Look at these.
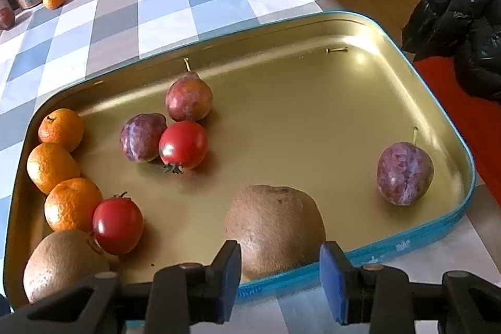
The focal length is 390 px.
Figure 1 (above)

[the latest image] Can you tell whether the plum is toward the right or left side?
right
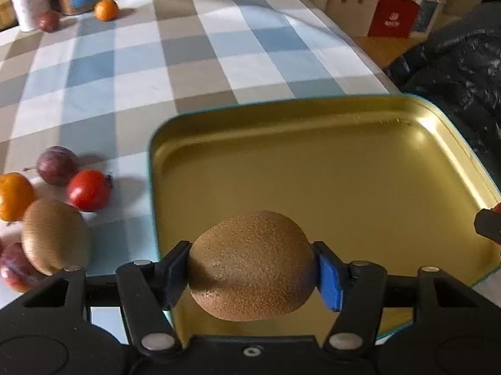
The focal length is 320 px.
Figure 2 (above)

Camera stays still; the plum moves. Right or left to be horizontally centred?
right
